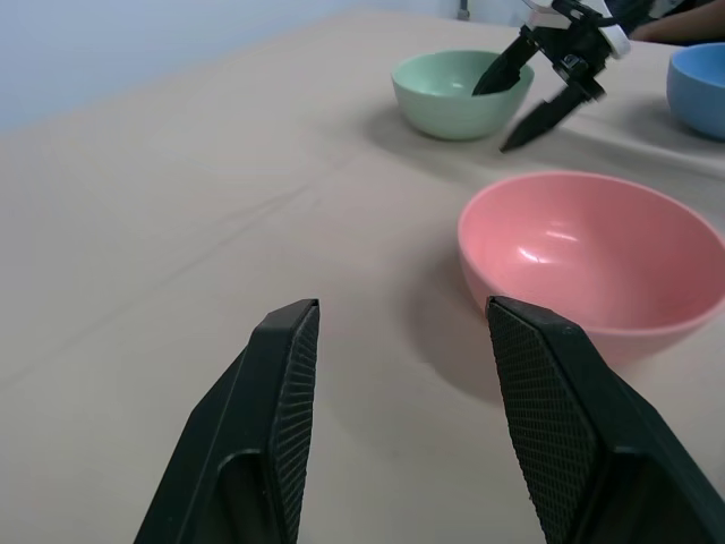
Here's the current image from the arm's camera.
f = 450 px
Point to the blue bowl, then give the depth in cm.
698,88, 36.9 cm
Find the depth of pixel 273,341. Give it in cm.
about 7.4 cm
